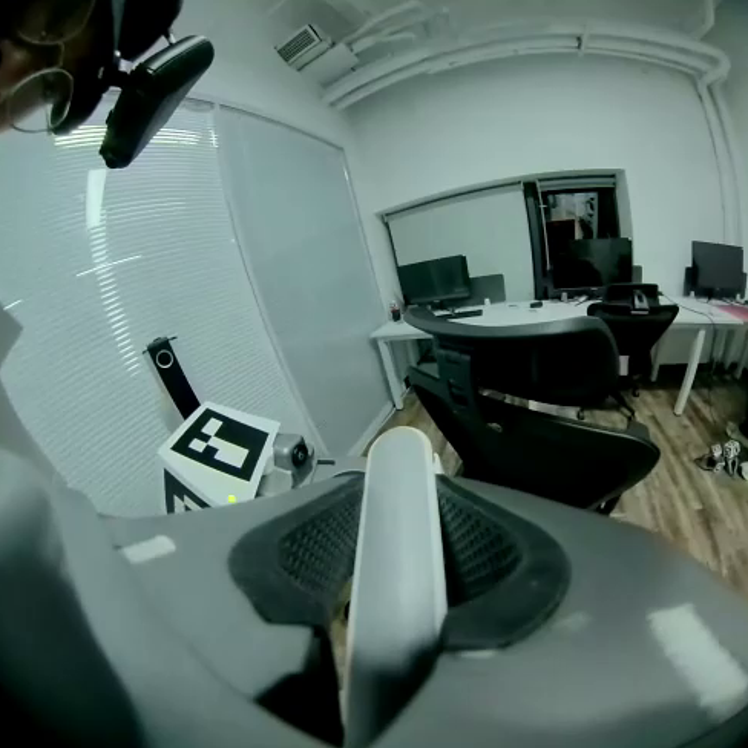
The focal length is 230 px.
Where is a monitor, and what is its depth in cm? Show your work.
Pixel: (436, 281)
Endpoints: (431, 261), (438, 302)
Apparent span = sqrt((438 - 431)**2 + (302 - 261)**2) = 42 px
Physical span ~ 35.2 cm
Distance = focal length * physical span / apparent span = 230 * 35.2 / 42 = 192.8 cm
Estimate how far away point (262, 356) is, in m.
1.053
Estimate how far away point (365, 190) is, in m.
1.835
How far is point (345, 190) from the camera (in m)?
1.614
